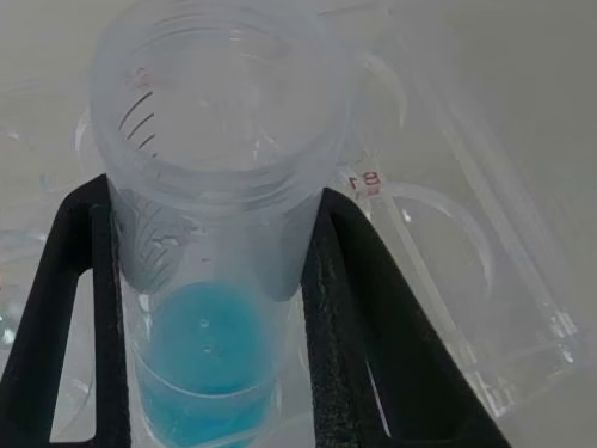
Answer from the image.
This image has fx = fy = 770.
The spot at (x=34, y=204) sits 0.22 metres from the camera.
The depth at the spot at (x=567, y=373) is 0.22 metres.
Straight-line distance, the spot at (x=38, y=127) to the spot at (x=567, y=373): 0.17 metres.
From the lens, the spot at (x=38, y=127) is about 0.23 metres away.
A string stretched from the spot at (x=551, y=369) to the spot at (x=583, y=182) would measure 0.06 metres.
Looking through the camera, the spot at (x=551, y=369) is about 0.22 metres away.
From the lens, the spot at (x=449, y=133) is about 0.26 metres away.
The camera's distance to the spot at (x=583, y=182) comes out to 0.25 metres.
